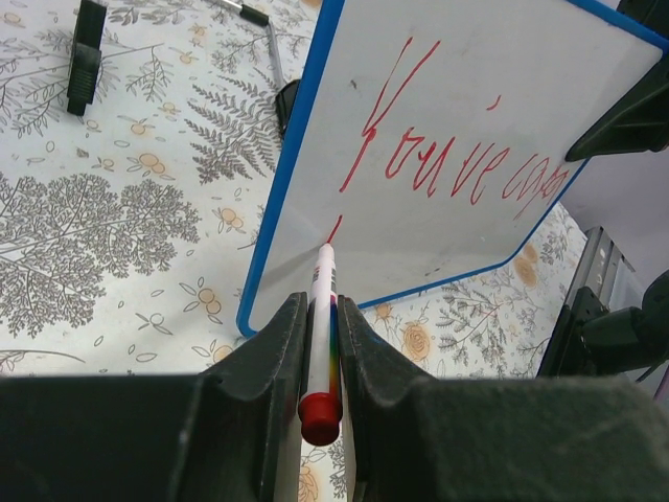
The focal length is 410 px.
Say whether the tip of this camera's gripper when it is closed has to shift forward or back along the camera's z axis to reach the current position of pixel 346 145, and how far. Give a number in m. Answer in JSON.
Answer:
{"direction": "forward", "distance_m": 0.029}

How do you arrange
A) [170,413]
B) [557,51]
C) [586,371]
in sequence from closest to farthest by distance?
[170,413] < [557,51] < [586,371]

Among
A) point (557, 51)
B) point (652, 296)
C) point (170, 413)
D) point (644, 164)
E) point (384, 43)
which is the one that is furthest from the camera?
point (644, 164)

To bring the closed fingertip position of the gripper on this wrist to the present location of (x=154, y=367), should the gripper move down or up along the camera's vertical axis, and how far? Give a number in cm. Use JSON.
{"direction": "down", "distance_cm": 3.9}

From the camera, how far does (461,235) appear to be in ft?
1.024

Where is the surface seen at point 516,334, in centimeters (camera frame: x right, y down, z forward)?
(18.7, 7.8, 40.1)

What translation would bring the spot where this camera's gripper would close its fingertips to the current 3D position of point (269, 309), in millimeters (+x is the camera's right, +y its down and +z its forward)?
(-31, 13, 82)

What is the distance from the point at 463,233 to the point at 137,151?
23.5 centimetres

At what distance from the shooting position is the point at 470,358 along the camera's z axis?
1.137 ft

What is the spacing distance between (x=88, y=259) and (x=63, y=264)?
0.038 ft

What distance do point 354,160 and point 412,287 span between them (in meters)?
0.166

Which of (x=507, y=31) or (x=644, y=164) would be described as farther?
(x=644, y=164)

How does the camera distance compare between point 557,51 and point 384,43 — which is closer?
point 384,43

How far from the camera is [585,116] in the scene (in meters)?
0.290

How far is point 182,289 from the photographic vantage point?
233 millimetres

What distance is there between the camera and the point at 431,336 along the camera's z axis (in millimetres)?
331

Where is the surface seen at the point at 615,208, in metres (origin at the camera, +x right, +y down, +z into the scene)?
(0.463, -0.074, 0.649)

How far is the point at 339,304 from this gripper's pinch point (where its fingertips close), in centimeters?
2.1

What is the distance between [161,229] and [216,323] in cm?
6.5

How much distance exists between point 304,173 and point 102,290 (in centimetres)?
12.3

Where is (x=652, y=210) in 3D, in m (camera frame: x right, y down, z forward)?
(0.499, -0.067, 0.619)

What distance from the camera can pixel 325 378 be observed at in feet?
0.321

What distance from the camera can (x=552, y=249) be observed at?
53.7cm

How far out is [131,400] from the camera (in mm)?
32

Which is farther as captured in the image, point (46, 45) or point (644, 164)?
point (644, 164)

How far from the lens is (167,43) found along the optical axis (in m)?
0.312

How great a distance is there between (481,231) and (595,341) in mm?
229
